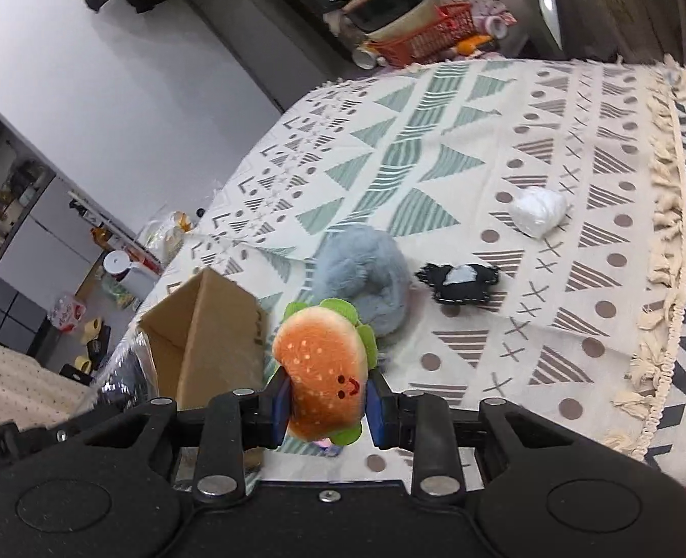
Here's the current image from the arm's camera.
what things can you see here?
a burger plush, an open cardboard box, a fluffy grey ring-shaped thing, a small black and white item, a white crumpled wad and a patterned cloth with a fringe.
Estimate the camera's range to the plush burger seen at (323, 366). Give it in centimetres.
12.5
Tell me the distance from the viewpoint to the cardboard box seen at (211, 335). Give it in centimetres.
33.2
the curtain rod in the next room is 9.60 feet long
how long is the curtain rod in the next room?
9.60 feet
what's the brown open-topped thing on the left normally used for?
storing or packing things
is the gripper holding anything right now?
yes, it has a smiling burger plush between its fingers.
